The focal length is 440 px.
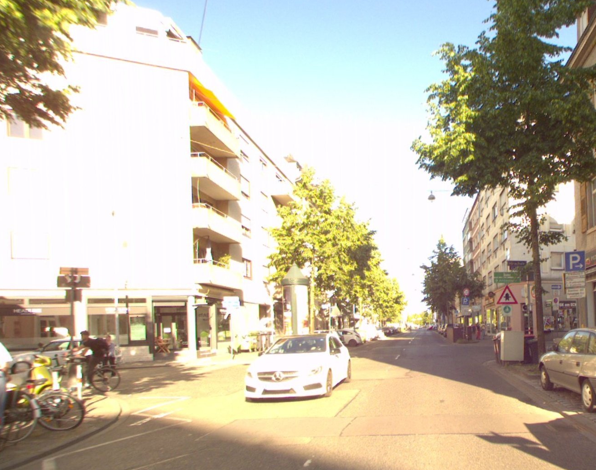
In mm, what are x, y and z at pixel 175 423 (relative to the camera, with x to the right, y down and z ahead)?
(-2050, 3188, 7947)

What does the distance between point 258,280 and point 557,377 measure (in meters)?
28.1

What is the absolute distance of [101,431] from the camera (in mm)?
8066

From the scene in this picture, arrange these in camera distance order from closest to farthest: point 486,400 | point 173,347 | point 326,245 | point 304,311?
point 486,400
point 304,311
point 326,245
point 173,347

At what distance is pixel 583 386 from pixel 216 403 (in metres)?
7.51

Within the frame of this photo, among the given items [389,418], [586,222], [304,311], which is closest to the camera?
[389,418]

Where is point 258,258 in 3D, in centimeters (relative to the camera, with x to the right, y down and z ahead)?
(-272, 188, 3578)

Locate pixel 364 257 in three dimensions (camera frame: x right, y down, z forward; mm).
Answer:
(4120, 1295, 27839)

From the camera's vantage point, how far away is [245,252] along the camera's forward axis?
110 feet

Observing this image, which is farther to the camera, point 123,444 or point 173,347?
point 173,347

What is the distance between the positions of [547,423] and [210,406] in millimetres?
6654

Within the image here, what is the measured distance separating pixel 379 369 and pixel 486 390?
6238 millimetres

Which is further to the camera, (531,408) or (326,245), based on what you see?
(326,245)

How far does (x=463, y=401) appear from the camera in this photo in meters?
7.92

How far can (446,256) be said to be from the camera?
202 ft

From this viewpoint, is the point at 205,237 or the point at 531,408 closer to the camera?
the point at 531,408

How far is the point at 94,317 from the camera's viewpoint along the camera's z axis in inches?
1071

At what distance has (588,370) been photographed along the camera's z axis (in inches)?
237

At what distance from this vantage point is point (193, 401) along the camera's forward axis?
10404 mm

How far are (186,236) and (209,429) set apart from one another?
20176 mm

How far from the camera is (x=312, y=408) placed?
8.14 m

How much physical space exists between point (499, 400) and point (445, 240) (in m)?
56.1

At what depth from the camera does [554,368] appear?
7.61 meters
